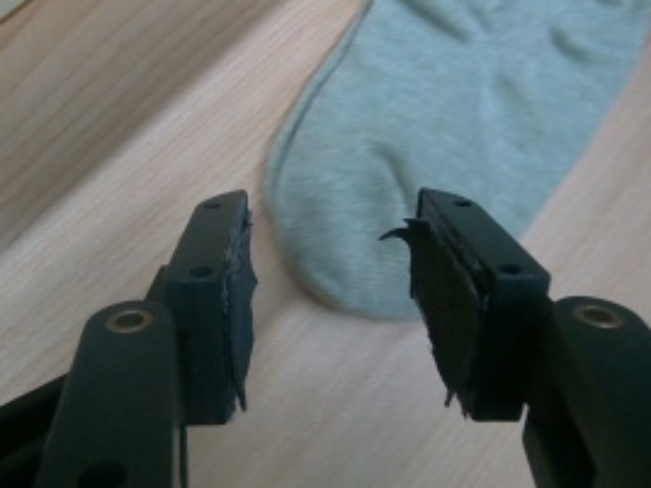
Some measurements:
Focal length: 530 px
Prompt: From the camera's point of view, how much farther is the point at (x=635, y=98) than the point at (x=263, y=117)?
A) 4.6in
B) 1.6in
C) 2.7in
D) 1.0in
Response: B) 1.6in

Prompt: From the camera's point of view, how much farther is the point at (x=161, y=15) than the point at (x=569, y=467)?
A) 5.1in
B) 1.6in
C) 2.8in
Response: C) 2.8in

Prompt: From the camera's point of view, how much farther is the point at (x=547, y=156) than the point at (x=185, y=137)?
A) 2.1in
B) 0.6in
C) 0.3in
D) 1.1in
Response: D) 1.1in

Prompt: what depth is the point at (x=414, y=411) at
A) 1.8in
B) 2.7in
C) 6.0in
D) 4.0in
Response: C) 6.0in

